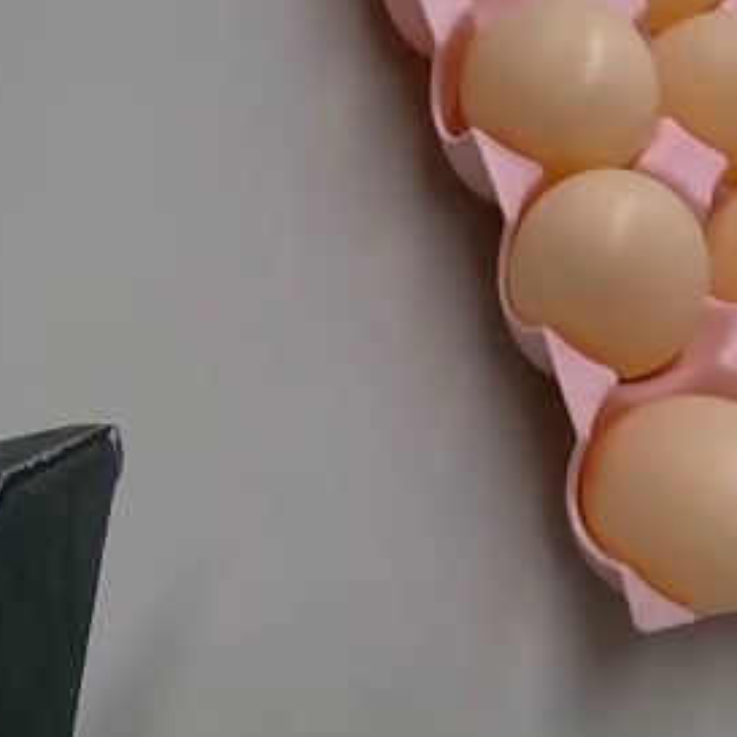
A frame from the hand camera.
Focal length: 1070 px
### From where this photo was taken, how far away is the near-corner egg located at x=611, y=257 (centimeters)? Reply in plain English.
The near-corner egg located at x=611, y=257 is at a depth of 19.6 cm.

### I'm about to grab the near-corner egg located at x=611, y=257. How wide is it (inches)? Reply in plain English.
The near-corner egg located at x=611, y=257 has a width of 1.5 in.

